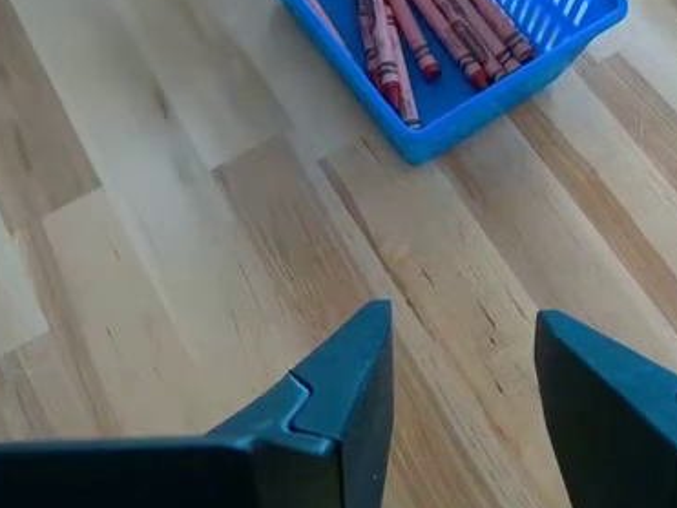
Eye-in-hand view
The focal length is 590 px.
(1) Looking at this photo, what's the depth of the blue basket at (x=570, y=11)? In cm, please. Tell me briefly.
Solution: From where the picture was taken, the blue basket at (x=570, y=11) is about 25.2 centimeters away.
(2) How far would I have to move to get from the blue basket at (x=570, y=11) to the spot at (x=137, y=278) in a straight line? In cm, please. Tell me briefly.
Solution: distance from the blue basket at (x=570, y=11) to the spot at (x=137, y=278) is roughly 22.5 centimeters
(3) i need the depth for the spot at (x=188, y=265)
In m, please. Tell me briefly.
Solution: Along the camera's viewing axis, the spot at (x=188, y=265) is 0.270 meters out.
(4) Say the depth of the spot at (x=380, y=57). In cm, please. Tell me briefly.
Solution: The spot at (x=380, y=57) appears at a camera distance of 27.5 centimeters.
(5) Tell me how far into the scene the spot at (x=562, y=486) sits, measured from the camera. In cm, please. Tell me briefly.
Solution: From the lens, the spot at (x=562, y=486) is about 22.5 centimeters away.
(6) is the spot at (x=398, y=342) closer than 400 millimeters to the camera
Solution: yes
